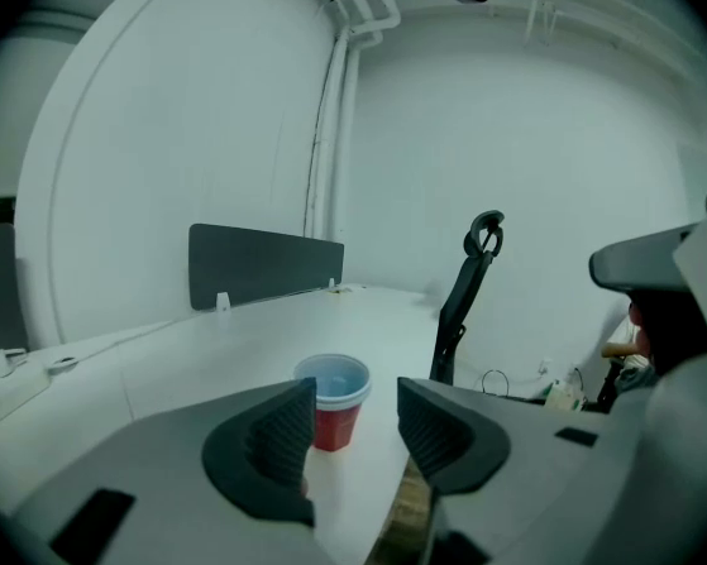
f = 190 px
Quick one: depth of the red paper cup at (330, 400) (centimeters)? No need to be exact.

13

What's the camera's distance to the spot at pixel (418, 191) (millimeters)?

1073

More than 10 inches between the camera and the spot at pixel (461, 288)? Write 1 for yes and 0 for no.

1

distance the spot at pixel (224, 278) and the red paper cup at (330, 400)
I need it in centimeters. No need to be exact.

53

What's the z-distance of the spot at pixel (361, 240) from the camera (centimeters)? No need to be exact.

122

